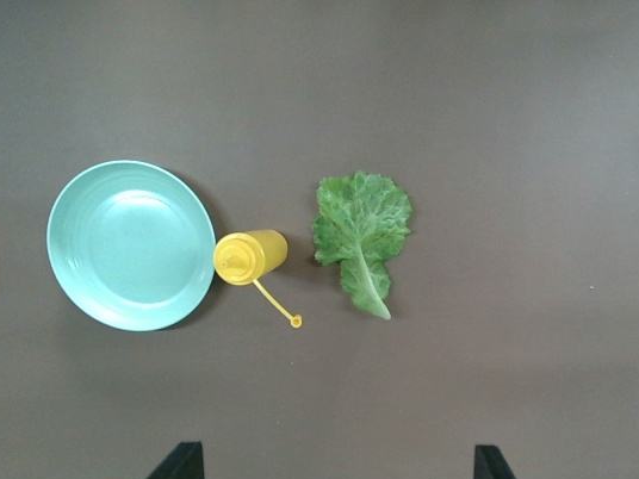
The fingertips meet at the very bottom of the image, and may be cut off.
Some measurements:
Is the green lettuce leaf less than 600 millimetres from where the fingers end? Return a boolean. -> true
